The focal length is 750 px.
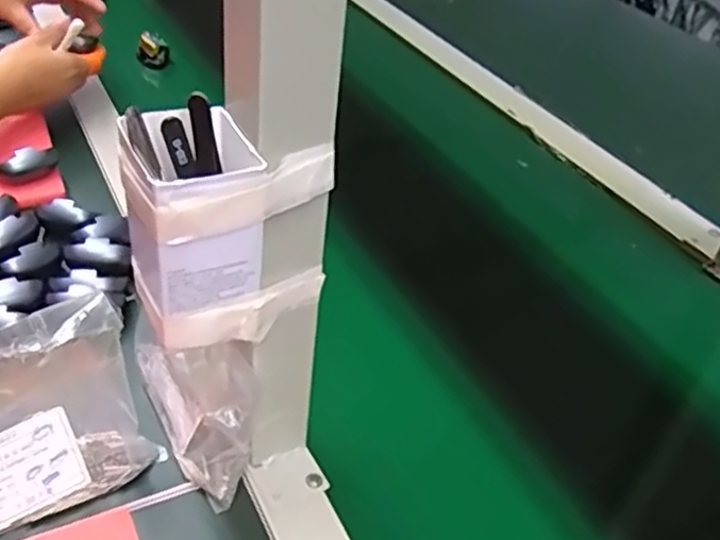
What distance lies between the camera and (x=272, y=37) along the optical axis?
0.28 metres

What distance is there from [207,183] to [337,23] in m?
0.08

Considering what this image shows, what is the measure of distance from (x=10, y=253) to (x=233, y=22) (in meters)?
0.33

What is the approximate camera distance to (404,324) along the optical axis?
1.692 ft

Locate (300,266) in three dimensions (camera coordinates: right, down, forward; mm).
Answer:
(-30, -2, 369)

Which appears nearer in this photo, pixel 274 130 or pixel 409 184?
pixel 274 130

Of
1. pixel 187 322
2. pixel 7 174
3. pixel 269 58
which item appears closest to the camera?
pixel 269 58

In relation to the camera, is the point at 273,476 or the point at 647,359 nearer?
the point at 273,476

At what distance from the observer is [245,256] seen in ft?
1.11

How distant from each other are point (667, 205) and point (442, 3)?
0.53 metres

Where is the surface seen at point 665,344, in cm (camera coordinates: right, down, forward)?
(26.3, 6.4, 69.7)

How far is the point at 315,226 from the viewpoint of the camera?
1.171 feet

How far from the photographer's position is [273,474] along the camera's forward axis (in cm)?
45.8

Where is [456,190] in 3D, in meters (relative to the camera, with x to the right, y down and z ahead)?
(0.072, -0.061, 0.580)

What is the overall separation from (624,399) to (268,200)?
20.16 inches

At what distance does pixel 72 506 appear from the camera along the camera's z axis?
0.42m

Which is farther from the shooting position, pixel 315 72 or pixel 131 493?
pixel 131 493

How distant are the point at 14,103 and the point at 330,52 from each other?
1.572 ft

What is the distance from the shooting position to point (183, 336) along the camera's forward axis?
35.6 centimetres

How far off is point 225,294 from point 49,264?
0.894 feet

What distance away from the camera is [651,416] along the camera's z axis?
74.3cm

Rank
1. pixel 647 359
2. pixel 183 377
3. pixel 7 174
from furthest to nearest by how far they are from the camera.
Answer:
pixel 647 359
pixel 7 174
pixel 183 377

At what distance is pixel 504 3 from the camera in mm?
1089
